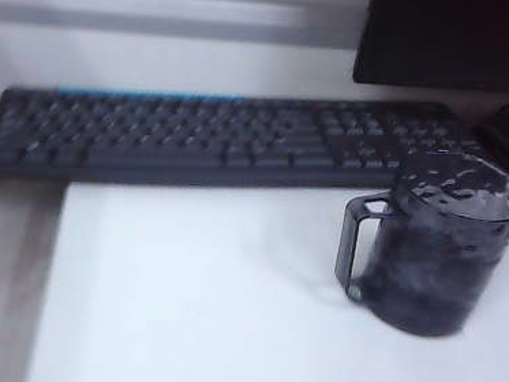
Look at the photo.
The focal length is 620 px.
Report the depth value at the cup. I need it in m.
0.376
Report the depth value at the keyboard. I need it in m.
0.537
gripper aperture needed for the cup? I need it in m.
0.091
